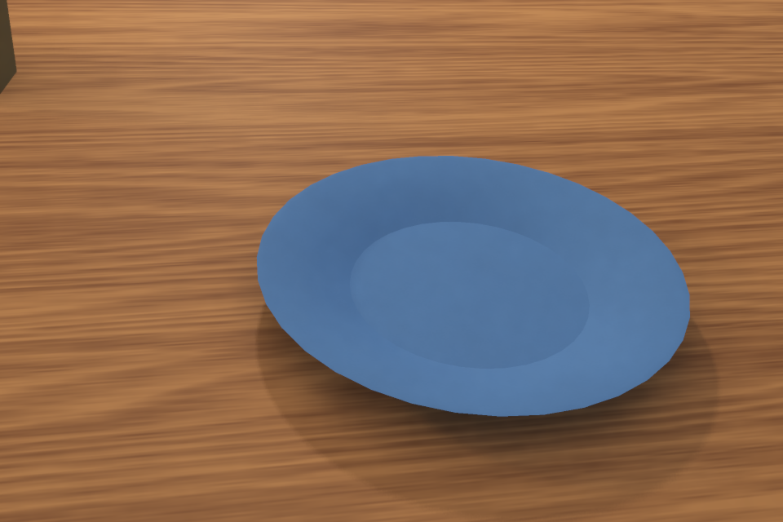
The z-distance from the camera to point (603,201) is twenty inches.
The distance from the camera to the plate at (473,285) comes out to eighteen inches.
Measured point to point, point (603,201) and the plate at (473,285) are three inches apart.
The real-world distance between point (449,303) and point (673,499) is approximately five inches.
Of the two, point (673,499) and point (539,249), the one nearest the camera is point (673,499).
The distance from the camera to point (449,303) is eighteen inches.
Looking at point (613,355) and point (432,220), the one further back is point (432,220).
Along the camera's viewing axis, point (43,280) is eighteen inches out.
